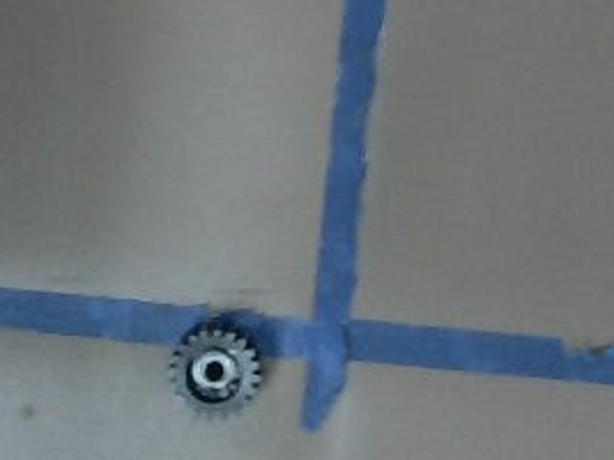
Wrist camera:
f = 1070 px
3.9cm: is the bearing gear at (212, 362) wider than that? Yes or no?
No

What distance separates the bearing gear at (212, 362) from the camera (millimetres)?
254

